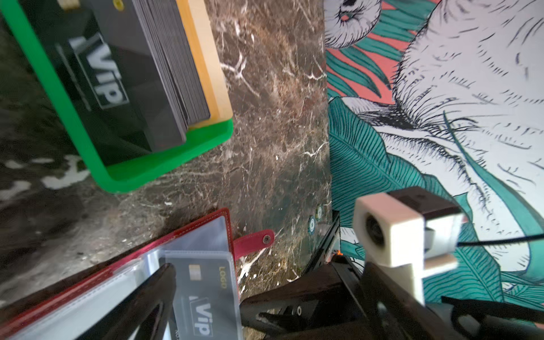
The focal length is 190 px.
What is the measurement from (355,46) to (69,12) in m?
0.65

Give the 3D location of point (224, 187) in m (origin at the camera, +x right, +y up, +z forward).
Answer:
(-0.045, -0.023, 0.204)

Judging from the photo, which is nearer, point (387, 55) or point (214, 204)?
point (214, 204)

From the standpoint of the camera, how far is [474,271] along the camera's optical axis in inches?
19.54

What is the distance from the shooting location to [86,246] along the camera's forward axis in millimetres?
111

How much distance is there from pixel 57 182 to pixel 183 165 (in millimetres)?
75

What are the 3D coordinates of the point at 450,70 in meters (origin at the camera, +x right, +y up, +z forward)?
(0.451, 0.213, 0.465)

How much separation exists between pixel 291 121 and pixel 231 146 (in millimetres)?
163

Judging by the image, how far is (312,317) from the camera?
14.5 cm

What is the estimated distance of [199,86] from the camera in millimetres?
123

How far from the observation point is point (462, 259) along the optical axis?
1.654 ft

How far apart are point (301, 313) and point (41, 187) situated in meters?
0.18

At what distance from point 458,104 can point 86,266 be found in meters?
0.70

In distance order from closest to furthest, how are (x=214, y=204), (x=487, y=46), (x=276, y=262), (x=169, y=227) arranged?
(x=169, y=227), (x=214, y=204), (x=276, y=262), (x=487, y=46)

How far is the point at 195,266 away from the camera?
0.431 ft

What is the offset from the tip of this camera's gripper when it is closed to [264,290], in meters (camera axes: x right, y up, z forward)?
(-0.001, -0.116, 0.176)

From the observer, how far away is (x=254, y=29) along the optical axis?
249mm

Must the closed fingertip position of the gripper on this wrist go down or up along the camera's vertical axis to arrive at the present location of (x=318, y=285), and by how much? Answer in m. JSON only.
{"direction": "down", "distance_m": 0.034}

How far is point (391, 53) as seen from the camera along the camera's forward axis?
0.52m

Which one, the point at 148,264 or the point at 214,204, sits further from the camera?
the point at 214,204

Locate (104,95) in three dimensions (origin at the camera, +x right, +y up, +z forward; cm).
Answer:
(-8.4, 3.3, 9.9)

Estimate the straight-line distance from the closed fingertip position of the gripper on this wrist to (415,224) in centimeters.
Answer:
8.1

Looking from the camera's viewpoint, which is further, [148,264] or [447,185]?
[447,185]

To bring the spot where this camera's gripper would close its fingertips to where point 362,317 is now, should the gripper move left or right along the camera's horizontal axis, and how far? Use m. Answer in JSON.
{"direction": "right", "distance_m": 0.063}

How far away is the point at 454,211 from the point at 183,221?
0.601 feet

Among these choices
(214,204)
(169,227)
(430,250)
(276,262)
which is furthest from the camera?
(276,262)

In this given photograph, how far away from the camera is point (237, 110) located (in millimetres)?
222
